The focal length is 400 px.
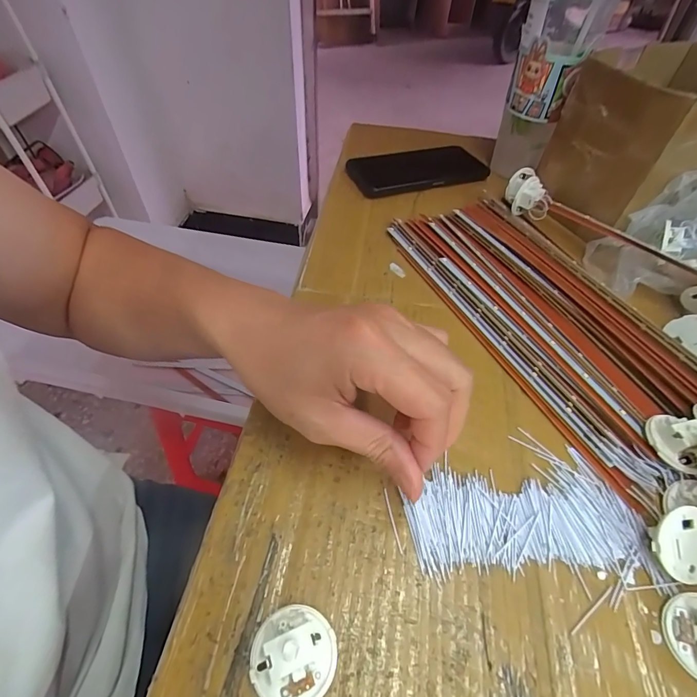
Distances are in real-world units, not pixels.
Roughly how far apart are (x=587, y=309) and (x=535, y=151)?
0.732 ft

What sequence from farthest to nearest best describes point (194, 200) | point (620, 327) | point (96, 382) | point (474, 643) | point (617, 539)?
point (194, 200) > point (96, 382) > point (620, 327) > point (617, 539) > point (474, 643)

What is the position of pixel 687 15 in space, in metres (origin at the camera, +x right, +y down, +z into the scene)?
(0.984, -0.966, 1.152)

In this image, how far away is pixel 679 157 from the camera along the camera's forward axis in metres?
0.331

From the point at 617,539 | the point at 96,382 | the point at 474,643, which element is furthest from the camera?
the point at 96,382

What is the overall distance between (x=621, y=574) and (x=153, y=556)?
0.358 meters

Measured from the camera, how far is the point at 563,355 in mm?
297

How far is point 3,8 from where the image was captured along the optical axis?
2.762ft

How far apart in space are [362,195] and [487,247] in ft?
0.501

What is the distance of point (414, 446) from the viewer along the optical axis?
0.196 metres

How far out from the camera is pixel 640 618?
0.669 ft

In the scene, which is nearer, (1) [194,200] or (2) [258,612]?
(2) [258,612]

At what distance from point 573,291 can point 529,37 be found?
0.252m

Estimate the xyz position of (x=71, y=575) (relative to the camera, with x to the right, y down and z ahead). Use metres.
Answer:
(-0.196, 0.161, 0.281)

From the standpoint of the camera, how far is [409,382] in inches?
6.79

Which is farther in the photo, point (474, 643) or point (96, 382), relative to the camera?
point (96, 382)

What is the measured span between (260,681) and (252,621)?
24mm

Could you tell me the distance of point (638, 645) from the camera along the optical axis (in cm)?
19.6

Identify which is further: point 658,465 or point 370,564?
point 658,465

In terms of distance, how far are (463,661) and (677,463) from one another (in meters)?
0.175

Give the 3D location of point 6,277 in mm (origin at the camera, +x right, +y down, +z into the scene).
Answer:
(-219, -46, 254)

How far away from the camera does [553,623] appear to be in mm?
200

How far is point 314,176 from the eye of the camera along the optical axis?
154.7 centimetres
